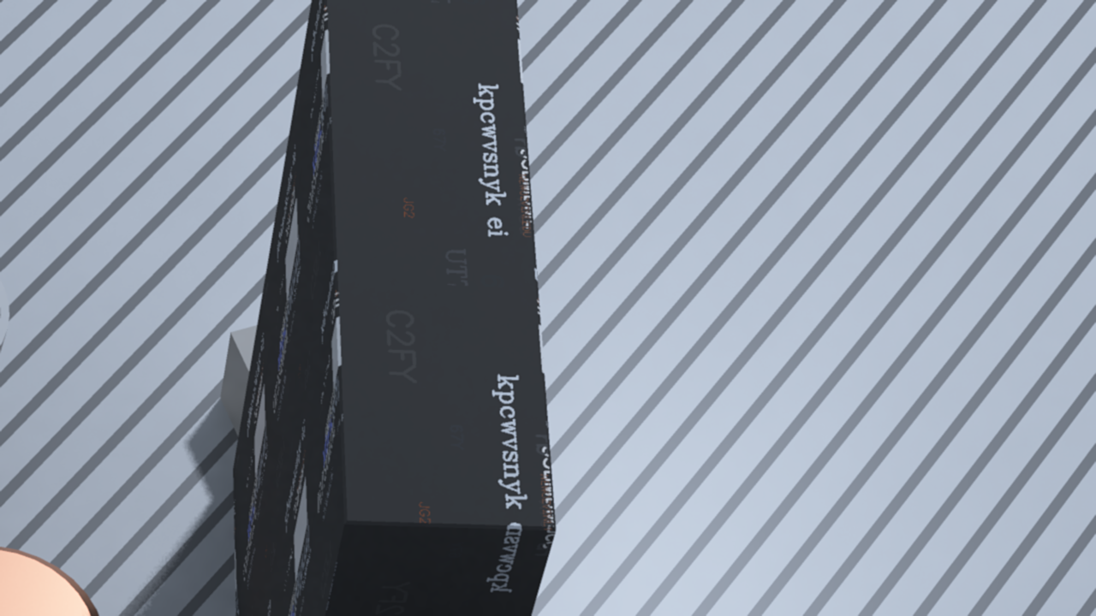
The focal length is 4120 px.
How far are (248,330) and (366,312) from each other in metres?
0.31

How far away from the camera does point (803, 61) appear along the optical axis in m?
1.67

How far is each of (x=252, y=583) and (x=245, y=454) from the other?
0.205ft

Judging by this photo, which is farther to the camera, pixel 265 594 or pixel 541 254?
pixel 541 254

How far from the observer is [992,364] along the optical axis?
1.59 meters

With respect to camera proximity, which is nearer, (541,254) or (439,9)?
(439,9)

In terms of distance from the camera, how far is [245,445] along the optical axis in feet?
4.80

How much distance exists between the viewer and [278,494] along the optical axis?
4.379ft

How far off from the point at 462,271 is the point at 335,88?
2.94 inches

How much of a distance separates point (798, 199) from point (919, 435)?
116mm

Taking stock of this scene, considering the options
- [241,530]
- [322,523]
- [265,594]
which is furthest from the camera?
[241,530]

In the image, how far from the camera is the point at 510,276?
120.3 centimetres

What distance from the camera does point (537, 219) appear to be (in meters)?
1.60

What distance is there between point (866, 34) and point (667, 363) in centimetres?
19.2

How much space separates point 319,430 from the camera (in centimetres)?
121.9

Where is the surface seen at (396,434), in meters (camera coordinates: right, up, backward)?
(-0.043, -0.036, -1.165)

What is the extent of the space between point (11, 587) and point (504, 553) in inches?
12.42

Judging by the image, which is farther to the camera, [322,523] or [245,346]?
[245,346]

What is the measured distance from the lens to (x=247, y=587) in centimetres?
143.4

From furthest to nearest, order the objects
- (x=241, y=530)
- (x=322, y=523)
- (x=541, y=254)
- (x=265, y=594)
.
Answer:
(x=541, y=254), (x=241, y=530), (x=265, y=594), (x=322, y=523)

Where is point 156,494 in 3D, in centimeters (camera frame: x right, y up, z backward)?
(-14.3, -6.8, -149.9)

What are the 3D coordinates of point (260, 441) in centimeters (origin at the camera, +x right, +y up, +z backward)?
(-9.8, -4.6, -140.4)

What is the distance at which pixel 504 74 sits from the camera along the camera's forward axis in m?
1.25
